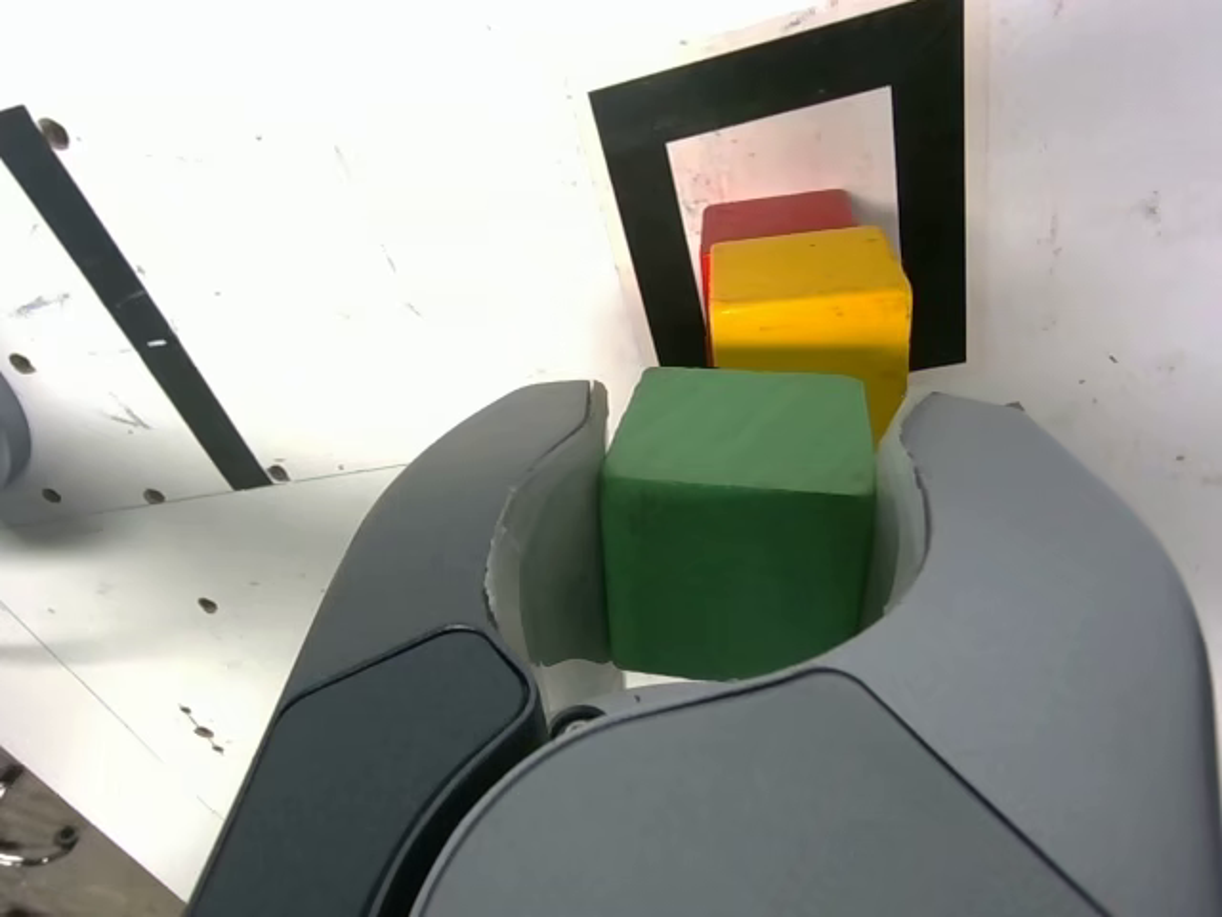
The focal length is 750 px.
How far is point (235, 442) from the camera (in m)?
0.30
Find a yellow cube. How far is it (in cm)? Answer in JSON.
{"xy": [808, 308], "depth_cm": 14.9}
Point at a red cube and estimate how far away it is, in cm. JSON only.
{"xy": [776, 214], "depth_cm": 20.5}
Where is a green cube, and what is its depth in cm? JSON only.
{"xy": [739, 514], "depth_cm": 10.7}
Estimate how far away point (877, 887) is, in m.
0.05
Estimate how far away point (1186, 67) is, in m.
0.19
